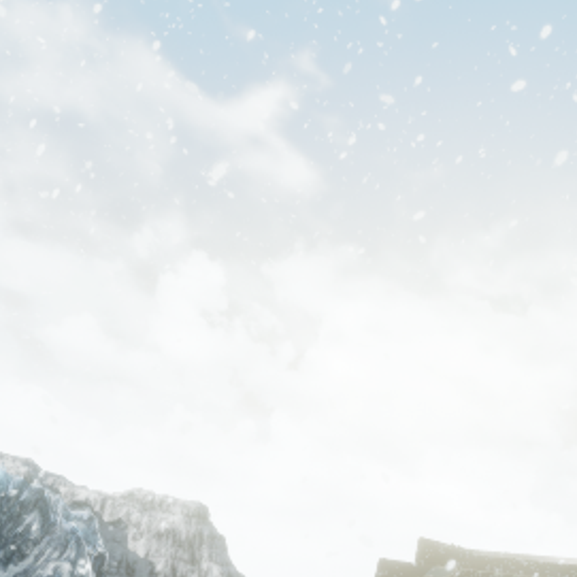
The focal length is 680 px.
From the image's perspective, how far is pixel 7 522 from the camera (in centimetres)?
2349

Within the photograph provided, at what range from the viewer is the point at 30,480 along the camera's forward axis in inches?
1080

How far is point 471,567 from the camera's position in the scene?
23.0 metres

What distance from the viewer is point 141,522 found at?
1056 inches

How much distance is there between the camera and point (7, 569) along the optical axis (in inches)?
855

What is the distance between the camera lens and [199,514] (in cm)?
2744

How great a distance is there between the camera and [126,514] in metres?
27.2
